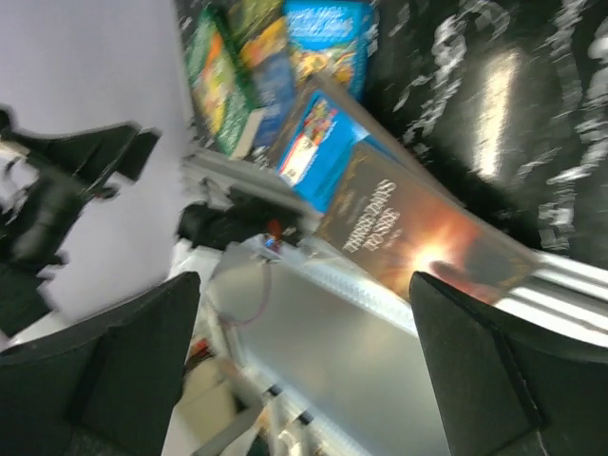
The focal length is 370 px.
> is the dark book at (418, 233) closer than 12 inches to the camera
No
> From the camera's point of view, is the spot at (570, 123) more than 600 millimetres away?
No
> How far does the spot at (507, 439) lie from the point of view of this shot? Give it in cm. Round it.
Looks like 8 centimetres.
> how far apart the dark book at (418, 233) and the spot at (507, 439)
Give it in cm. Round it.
About 32 centimetres, straight-line.
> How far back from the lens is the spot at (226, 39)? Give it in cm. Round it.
Estimated at 56 centimetres.
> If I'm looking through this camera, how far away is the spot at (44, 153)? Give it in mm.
I'd estimate 397 millimetres.
